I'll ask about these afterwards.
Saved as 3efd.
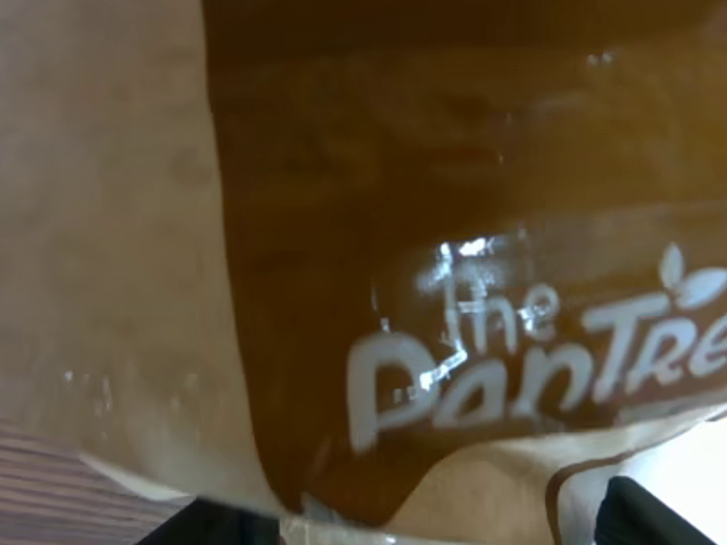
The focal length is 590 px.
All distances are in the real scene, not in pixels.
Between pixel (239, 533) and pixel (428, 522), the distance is 3.1 centimeters.
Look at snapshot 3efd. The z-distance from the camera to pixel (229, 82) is 7.8 centimeters.
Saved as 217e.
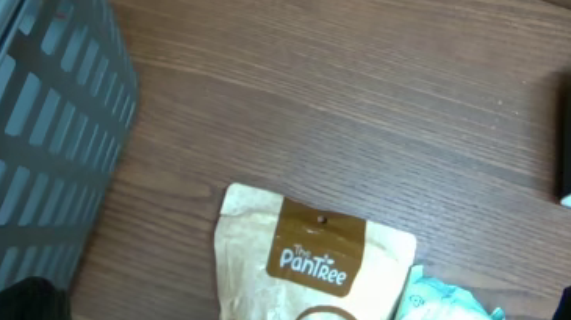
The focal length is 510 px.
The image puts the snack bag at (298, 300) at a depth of 36.4 centimeters.
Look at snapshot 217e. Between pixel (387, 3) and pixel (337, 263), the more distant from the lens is pixel (387, 3).
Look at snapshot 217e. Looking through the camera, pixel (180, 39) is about 43.2 centimeters away.
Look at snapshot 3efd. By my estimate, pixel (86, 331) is 9.4 centimeters from the camera.
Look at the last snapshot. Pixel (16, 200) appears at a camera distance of 24.3 centimeters.
